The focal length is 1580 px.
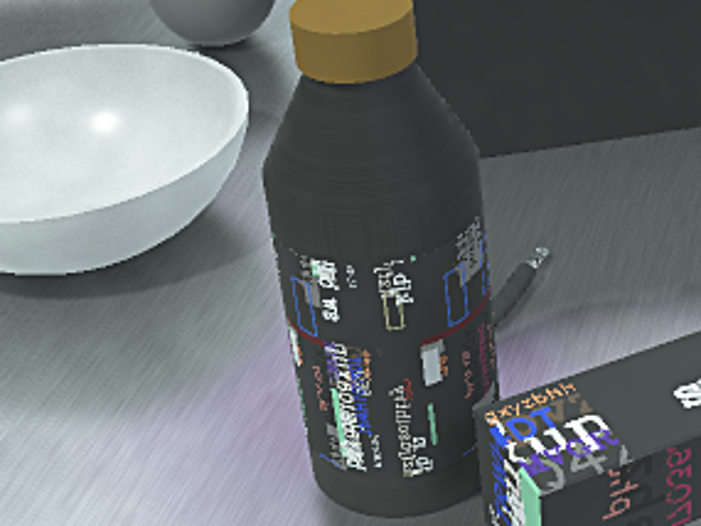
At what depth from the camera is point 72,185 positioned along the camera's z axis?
0.613 m

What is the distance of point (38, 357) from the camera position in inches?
20.76

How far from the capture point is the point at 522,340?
50.2 cm

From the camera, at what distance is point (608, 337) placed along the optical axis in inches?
19.55

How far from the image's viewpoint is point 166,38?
2.385 ft
